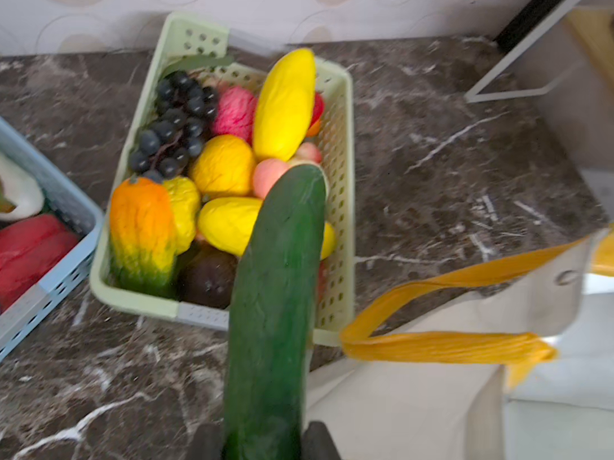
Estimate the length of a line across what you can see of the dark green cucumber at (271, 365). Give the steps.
True size ≈ 2.0 cm
Endpoints: (228, 362), (305, 368)
Size in the image = √((305 − 228)² + (368 − 362)²) = 77 px
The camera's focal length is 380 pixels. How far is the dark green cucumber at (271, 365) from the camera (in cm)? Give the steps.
Depth = focal length × true size ÷ size in the image = 380 × 2.0 ÷ 77 = 9.9 cm
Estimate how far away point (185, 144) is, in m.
0.352
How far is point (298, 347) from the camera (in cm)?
9.9
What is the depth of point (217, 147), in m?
0.356
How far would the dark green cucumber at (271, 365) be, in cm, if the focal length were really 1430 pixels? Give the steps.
Depth = focal length × true size ÷ size in the image = 1430 × 2.0 ÷ 77 = 37.1 cm
